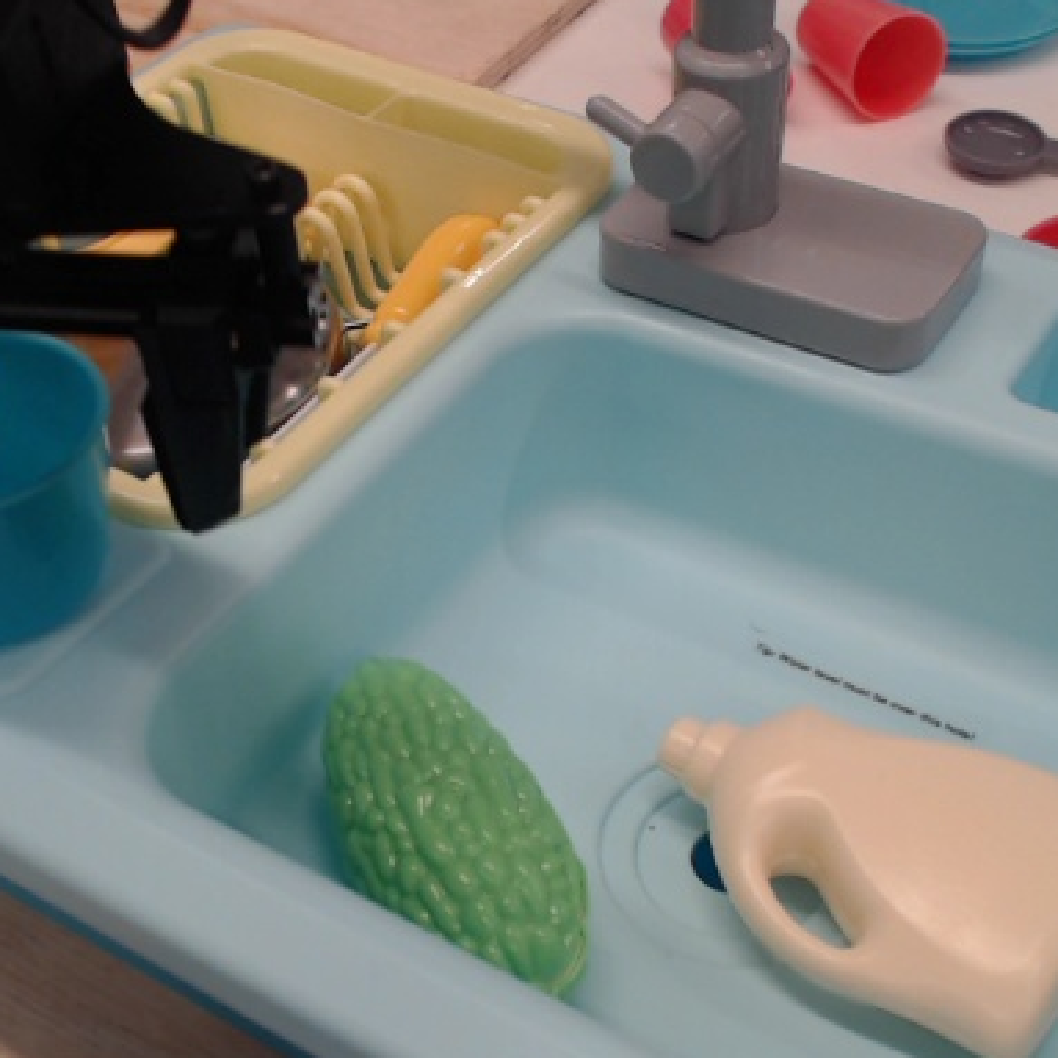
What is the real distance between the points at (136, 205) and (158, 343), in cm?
2.2
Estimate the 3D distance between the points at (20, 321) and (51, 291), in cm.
1.0
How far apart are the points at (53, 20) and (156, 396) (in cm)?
5.8
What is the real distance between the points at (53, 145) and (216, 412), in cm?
4.8
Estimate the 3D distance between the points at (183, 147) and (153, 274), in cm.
2.1
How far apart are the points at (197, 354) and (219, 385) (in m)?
0.007
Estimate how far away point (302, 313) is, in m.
0.266
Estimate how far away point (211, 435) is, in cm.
27.7
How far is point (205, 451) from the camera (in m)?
0.280
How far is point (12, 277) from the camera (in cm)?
27.2
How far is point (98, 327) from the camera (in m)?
0.275
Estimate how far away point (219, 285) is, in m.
0.262
